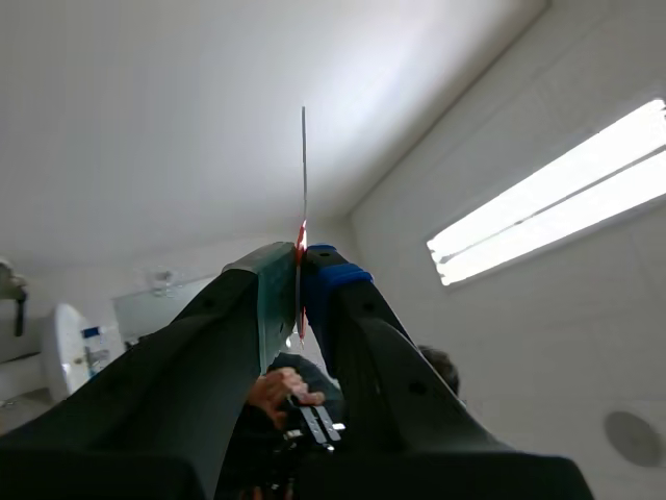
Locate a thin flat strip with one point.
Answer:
(305,176)

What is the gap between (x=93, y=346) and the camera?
85.44 inches

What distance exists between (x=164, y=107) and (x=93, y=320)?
149.1 cm

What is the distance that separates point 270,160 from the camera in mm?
1832

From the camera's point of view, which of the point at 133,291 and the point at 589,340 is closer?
the point at 589,340

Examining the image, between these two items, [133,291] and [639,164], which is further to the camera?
[133,291]

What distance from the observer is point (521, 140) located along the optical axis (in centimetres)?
157.1

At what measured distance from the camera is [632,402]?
4.603 feet

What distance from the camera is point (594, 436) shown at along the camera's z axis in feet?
5.096

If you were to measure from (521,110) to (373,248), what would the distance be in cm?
134.8

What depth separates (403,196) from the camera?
2.304 metres

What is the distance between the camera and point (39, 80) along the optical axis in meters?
1.059

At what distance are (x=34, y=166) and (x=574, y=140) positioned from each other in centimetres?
184.9

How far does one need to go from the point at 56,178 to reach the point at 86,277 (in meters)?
0.981

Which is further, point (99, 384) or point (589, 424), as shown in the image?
point (589, 424)

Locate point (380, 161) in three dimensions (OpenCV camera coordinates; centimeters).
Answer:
(22.1, -46.4, 220.3)

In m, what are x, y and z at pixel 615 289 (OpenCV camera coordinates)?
(0.944, 0.141, 1.374)

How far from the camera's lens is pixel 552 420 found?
170.8 cm
